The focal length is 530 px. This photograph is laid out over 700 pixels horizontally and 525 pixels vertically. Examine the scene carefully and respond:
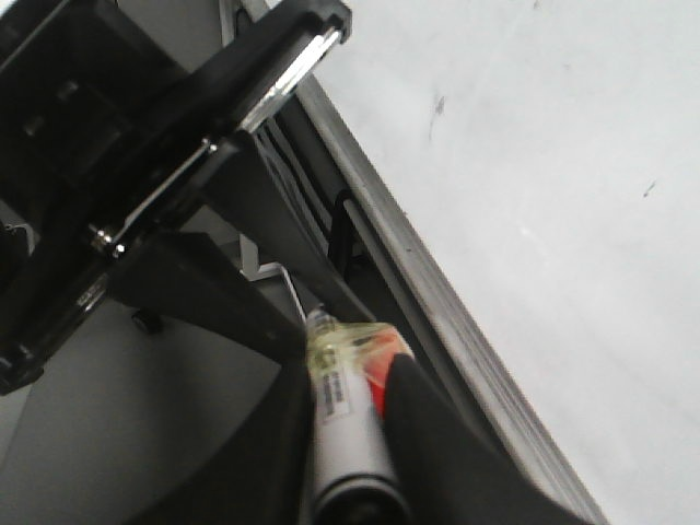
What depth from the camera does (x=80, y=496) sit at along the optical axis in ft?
3.464

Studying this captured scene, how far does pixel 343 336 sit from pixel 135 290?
6.3 cm

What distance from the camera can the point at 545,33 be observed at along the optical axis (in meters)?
0.292

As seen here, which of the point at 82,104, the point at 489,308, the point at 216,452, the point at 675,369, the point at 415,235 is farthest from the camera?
the point at 415,235

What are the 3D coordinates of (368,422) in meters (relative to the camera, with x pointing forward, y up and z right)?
(0.101, -0.032, 0.003)

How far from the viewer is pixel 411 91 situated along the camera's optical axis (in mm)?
346

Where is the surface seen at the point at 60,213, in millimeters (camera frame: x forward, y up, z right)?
(147, 10, -80)

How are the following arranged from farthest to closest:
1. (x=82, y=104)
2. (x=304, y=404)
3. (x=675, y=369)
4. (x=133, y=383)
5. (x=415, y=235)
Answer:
(x=133, y=383)
(x=415, y=235)
(x=675, y=369)
(x=82, y=104)
(x=304, y=404)

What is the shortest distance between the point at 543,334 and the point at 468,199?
0.084 metres

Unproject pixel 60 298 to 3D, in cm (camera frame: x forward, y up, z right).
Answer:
(16.3, -1.4, -8.9)

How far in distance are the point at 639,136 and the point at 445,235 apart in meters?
0.103

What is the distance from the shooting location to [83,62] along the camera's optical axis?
14.0cm

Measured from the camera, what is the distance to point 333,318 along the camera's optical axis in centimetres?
16.1

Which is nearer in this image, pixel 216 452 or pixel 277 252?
pixel 216 452

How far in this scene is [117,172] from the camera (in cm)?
14.2

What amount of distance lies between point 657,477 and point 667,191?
0.378 feet

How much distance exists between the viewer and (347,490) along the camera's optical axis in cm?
8.5

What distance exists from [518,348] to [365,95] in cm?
20.8

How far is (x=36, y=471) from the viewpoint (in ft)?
3.545

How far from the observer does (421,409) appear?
91 millimetres

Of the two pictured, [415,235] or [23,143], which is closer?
[23,143]

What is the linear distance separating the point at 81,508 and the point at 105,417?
7.54 inches

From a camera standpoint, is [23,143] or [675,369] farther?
[675,369]
